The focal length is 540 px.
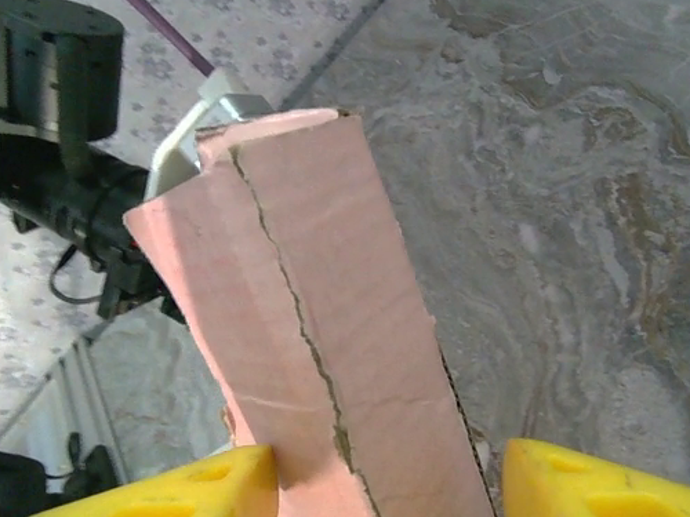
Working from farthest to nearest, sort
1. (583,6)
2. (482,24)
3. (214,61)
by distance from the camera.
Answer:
(214,61), (482,24), (583,6)

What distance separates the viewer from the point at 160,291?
301 mm

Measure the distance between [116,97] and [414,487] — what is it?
284mm

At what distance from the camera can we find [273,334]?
80 mm

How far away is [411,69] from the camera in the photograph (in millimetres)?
643

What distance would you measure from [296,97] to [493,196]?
395mm

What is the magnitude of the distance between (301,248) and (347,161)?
15 millimetres

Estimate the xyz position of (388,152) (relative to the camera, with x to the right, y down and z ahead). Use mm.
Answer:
(49, -118, 597)

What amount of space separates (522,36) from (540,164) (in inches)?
7.01

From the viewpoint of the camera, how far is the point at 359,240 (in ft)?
0.270

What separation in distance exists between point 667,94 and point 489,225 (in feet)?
0.593

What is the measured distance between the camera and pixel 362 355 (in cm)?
8.2

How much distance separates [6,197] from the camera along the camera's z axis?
319mm

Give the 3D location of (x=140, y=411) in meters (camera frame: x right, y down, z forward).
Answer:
(-0.237, 0.178, 0.640)

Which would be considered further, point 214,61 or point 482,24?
point 214,61

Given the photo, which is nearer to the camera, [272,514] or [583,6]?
[272,514]

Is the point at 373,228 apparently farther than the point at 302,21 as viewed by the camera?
No

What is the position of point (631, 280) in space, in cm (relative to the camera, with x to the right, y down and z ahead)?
(20.7, 1.6, 37.4)

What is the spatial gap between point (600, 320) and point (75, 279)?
26.73 inches

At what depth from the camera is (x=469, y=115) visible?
1.805 ft

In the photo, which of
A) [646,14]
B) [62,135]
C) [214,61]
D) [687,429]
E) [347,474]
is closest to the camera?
[347,474]

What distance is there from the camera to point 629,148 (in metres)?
0.423

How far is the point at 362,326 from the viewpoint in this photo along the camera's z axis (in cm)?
8.2
